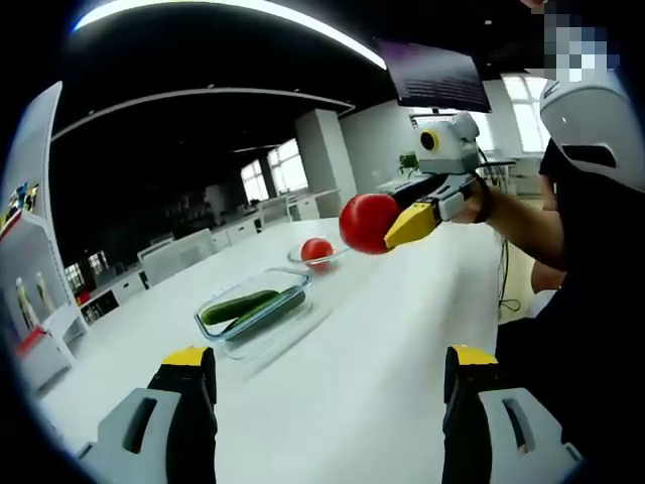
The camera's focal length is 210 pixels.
**Question:** Camera distance of the spot at pixel column 337, row 285?
**Answer:** approximately 41.1 centimeters

**Question:** How far does the spot at pixel column 191, row 196 lie from the point of view of this shot?
**Answer:** approximately 323.3 centimeters

**Question:** From where this photo was taken, how far away is the spot at pixel column 211, row 264?
**Answer:** approximately 87.2 centimeters

**Question:** From this vantage point, how far off is the spot at pixel column 271, row 393?
**Answer:** approximately 19.4 centimeters

**Question:** The spot at pixel column 296, row 308 and the spot at pixel column 361, row 118: which one is nearer to the camera?
**Answer:** the spot at pixel column 296, row 308

**Question:** Is the spot at pixel column 331, row 177 less than 300 centimeters away from where the picture was taken?
**Answer:** no

